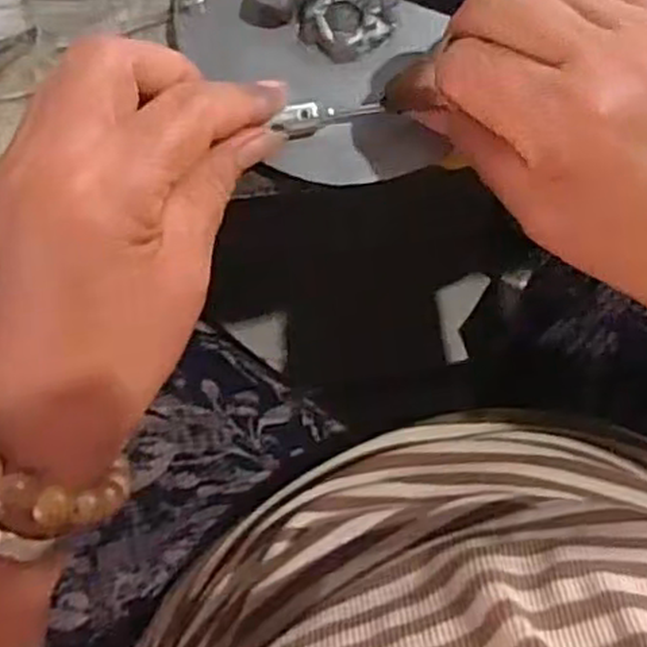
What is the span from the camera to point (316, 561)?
1.260ft

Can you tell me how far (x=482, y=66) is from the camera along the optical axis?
23.1 centimetres

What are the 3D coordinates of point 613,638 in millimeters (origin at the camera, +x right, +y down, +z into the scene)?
(90, 93, 253)

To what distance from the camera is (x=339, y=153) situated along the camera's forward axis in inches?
11.72

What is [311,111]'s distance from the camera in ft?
0.937

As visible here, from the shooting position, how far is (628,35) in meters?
0.225

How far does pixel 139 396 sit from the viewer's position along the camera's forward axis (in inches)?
10.64

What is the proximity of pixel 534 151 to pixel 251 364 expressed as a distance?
33.2 centimetres

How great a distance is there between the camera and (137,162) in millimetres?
242

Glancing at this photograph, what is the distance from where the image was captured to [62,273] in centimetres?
25.0

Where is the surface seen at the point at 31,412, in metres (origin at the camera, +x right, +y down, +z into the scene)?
(-0.086, 0.024, 0.263)

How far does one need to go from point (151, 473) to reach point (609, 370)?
0.262 meters

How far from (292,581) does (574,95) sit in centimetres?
25.7

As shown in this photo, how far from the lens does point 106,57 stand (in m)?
0.250

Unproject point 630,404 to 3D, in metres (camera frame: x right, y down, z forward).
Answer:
(0.171, 0.043, 0.435)

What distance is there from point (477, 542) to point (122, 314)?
0.512 ft
